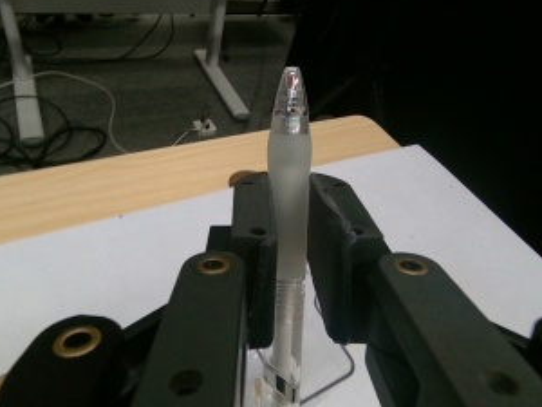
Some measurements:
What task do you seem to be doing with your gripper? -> You seem to be grasping a pen that is standing upright between your fingers.
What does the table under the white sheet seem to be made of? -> It seems to be made of light-coloured wood or a wood-look laminate.
what is distance of the surface at <9, 125> to the camera -> About 50.1 in
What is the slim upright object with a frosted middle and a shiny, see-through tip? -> It looks like a pen.
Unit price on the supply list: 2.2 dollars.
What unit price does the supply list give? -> The supply list gives a unit price of 2.2 dollars.
Where along the depth axis is the upright frosted pen at pixel <288, 212>, counting from the camera? -> About 4.1 in
